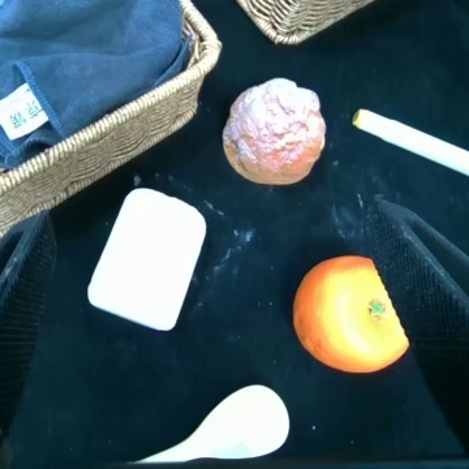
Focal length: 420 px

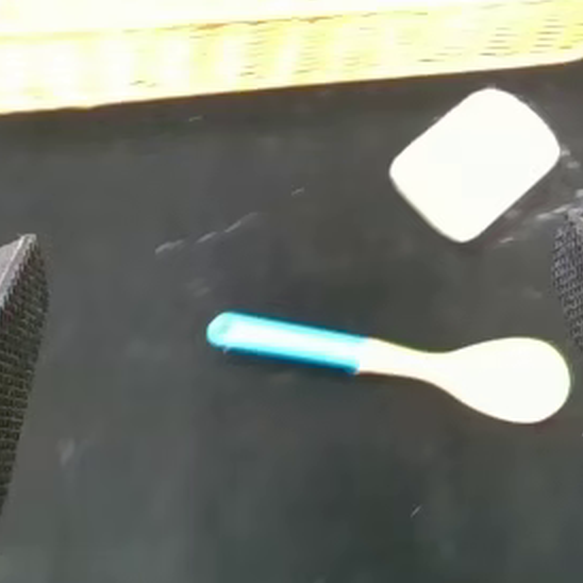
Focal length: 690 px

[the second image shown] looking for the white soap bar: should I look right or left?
Right
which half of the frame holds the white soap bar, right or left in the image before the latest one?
Left
